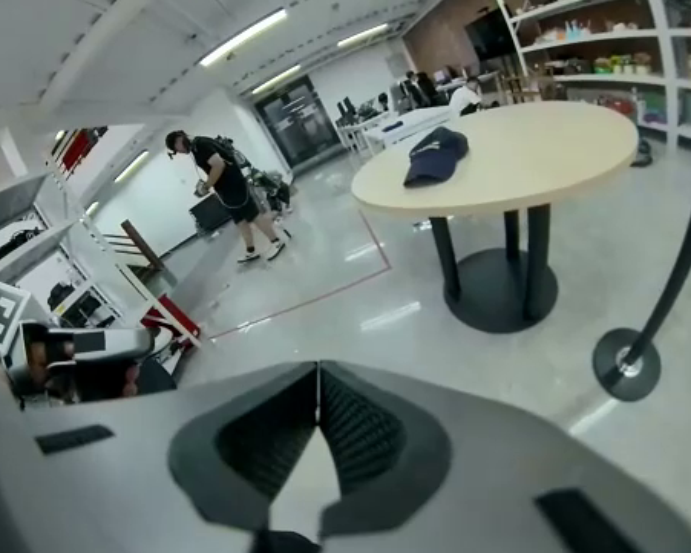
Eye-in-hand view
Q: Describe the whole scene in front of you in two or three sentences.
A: Your gripper is at the bottom of the view, facing a large room with a shiny pale floor marked by a red line. A round light-wood table on black legs stands to the right, with a dark cap resting on it. A person in a black shirt and shorts is on the left, and there are shelves on both sides and desks toward the back.
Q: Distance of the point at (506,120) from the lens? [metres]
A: 0.71
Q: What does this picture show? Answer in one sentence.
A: It shows a bright indoor workspace seen from above a gripper, with a dark cap on a round table and a person in dark clothes standing on the left.
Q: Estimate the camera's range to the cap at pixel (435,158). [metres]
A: 0.54
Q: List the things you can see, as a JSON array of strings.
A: ["round table", "dark cap", "person", "shelves", "gripper", "ceiling lights", "red line on the floor", "round black stand base", "dark door"]
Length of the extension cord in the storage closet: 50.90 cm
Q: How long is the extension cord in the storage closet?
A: 50.90 cm
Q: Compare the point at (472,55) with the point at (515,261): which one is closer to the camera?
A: point at (515,261)
